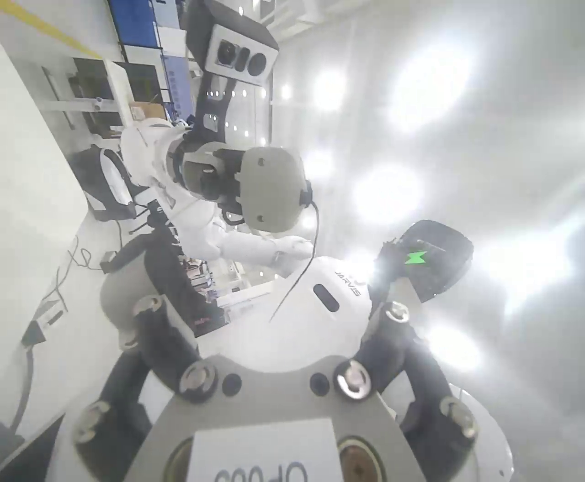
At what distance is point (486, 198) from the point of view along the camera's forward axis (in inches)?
110.51

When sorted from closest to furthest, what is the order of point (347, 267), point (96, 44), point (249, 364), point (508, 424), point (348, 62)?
point (249, 364) → point (347, 267) → point (508, 424) → point (96, 44) → point (348, 62)

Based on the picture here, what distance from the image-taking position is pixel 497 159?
2.681m

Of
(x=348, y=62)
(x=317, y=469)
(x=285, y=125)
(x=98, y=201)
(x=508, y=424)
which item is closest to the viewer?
(x=317, y=469)

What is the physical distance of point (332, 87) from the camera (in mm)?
4211

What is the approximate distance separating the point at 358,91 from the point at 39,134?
472.6 centimetres

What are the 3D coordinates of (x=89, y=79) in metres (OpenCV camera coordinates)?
(-1.986, -1.658, 2.110)

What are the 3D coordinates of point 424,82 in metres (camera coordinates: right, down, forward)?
(2.202, -2.420, 3.135)

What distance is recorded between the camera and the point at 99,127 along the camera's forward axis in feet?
7.664

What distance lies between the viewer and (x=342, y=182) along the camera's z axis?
4.429 m

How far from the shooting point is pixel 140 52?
426.0 cm

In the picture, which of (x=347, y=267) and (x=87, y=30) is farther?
(x=87, y=30)

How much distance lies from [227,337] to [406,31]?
490.8cm

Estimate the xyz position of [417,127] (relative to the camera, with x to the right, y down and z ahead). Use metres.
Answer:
(2.216, -1.823, 3.304)

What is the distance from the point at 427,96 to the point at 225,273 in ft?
16.939

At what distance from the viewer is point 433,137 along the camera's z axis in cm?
318.8

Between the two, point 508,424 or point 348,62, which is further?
point 348,62

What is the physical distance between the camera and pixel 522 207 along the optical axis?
2.554 m

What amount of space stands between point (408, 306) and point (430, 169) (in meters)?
4.126

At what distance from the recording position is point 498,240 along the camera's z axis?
275.5 centimetres

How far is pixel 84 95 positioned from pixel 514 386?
6176 millimetres

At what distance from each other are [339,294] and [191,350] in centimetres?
36.4

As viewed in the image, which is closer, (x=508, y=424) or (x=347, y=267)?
(x=347, y=267)
